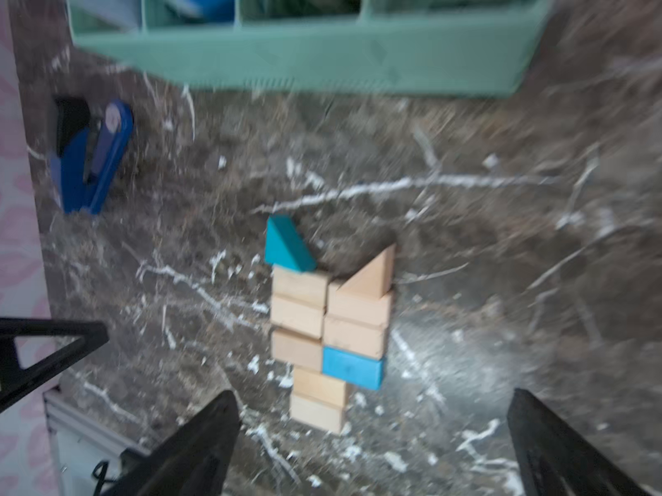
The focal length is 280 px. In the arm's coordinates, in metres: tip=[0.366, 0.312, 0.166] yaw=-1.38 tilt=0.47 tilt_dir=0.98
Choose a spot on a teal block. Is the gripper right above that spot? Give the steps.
Teal block: at (288, 253)
Spot straight below the gripper: (435, 286)
Gap right in the image ≈ -0.128 m
Gap up in the image ≈ 0.024 m
Image right, in the arm's axes = (cos(yaw), sin(yaw)) = (cos(-1.38), sin(-1.38)) = (0.190, -0.982)
Image up, in the arm's axes = (-sin(yaw), cos(yaw)) = (0.982, 0.190)
Move = gap right · image right + gap up · image up = -0.128 · (0.190, -0.982) + 0.024 · (0.982, 0.190) = (-0.001, 0.130) m
Target = tip + move = (0.366, 0.312) + (-0.001, 0.130) = (0.365, 0.442) m
Length of the move = √((-0.001)² + 0.130²) = 0.130 m
Lined up (within 0.02 m)? 0.130 ≥ 0.02, so no
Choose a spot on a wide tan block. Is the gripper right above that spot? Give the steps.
Wide tan block: at (299, 317)
Spot straight below the gripper: (435, 286)
Gap right in the image ≈ -0.131 m
Gap up in the image ≈ -0.040 m
Image right, in the arm's axes = (cos(yaw), sin(yaw)) = (cos(-1.38), sin(-1.38)) = (0.190, -0.982)
Image up, in the arm's axes = (-sin(yaw), cos(yaw)) = (0.982, 0.190)
Move = gap right · image right + gap up · image up = -0.131 · (0.190, -0.982) + (-0.040) · (0.982, 0.190) = (-0.064, 0.121) m
Target = tip + move = (0.366, 0.312) + (-0.064, 0.121) = (0.302, 0.433) m
Length of the move = √((-0.064)² + 0.121²) = 0.137 m
Lined up (within 0.02 m)? 0.137 ≥ 0.02, so no
